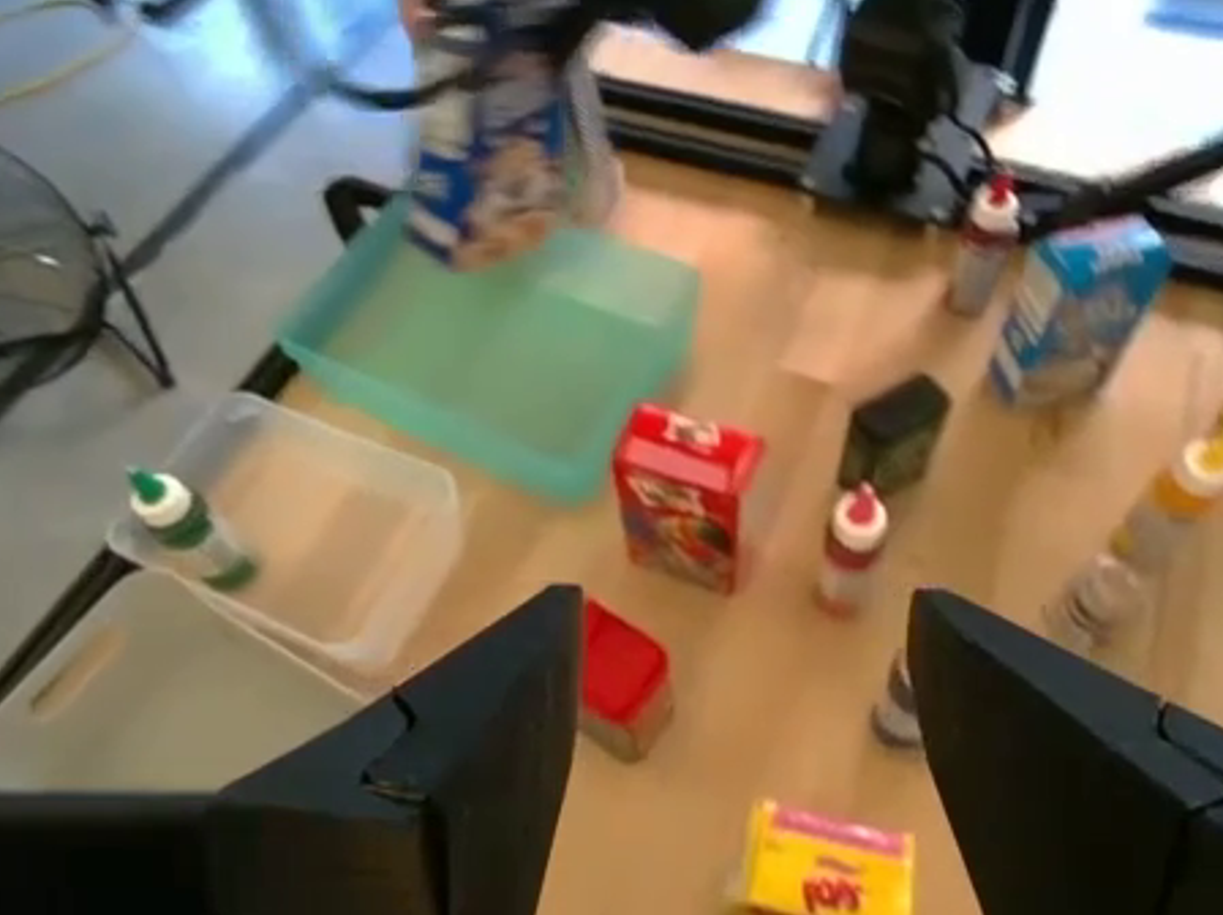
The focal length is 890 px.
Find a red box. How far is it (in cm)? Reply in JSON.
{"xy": [687, 461], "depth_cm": 46.3}
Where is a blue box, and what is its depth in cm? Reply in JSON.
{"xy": [1099, 262], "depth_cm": 51.9}
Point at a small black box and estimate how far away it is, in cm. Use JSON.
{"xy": [900, 420], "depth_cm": 52.1}
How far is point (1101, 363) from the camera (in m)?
0.596
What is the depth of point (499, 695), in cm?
7.4
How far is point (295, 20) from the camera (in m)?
2.572
